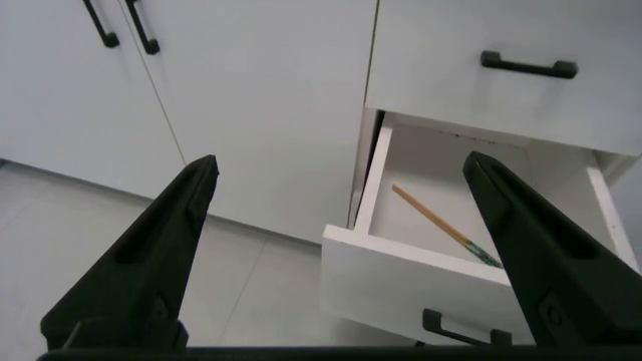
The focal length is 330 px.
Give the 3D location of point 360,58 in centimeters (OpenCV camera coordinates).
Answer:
(5.6, -17.0, 43.9)

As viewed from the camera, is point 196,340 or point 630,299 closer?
point 630,299

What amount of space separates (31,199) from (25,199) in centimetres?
1.9

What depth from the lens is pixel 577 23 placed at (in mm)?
344

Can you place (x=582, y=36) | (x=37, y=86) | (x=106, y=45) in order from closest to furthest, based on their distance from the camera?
(x=582, y=36) → (x=106, y=45) → (x=37, y=86)

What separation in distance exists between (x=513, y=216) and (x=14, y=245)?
1.25 meters

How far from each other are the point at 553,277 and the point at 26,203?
134.3 centimetres

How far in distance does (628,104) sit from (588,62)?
8.0 centimetres

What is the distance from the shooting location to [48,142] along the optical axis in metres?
0.83

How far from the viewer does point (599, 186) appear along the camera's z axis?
448mm

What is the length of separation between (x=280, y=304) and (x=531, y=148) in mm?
668

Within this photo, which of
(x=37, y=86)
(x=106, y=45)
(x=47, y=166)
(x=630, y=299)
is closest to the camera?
(x=630, y=299)

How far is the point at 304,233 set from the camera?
2.531 ft

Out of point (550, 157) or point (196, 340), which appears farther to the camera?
point (196, 340)

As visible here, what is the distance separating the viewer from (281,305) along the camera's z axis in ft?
2.68

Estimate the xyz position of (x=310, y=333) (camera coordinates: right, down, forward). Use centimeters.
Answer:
(-2.0, 35.7, 77.5)

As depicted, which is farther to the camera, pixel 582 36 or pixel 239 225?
pixel 239 225

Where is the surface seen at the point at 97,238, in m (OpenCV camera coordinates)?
(-0.639, 0.156, 0.931)

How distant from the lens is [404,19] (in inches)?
15.32

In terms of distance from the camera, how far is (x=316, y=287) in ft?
2.76

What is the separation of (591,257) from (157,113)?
688mm

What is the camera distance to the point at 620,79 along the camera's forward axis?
370mm

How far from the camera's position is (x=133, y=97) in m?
0.62
